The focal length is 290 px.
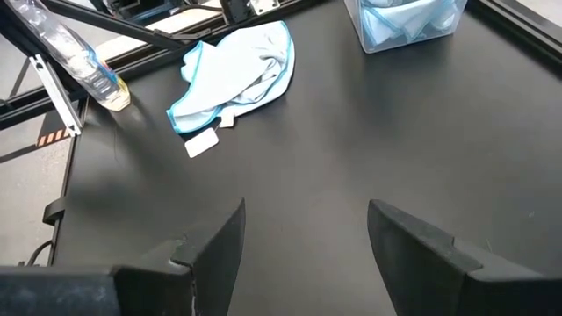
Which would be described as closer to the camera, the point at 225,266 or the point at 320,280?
the point at 225,266

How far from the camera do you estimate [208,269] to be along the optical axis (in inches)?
2.59

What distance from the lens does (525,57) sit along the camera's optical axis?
1.290 ft

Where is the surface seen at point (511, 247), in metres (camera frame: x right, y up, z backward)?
(0.226, -0.087, -0.275)

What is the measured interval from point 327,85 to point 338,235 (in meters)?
0.242

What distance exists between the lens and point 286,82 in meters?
0.461

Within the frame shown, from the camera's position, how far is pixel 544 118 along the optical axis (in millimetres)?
338

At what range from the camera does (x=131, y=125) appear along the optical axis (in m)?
0.506

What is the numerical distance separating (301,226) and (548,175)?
0.274 m

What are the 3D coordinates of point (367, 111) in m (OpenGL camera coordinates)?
(0.123, 0.068, -0.405)

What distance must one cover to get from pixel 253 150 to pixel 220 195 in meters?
0.079

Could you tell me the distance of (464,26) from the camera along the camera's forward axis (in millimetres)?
453

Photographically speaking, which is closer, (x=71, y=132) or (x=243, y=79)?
(x=243, y=79)

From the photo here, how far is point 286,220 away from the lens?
34.3cm

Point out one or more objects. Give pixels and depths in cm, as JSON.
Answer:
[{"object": "loose teal towel", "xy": [237, 75], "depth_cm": 45.9}, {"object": "white paper-like tag", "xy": [201, 144], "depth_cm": 44.1}]

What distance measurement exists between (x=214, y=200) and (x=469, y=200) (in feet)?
1.000

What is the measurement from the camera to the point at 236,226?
0.088 metres
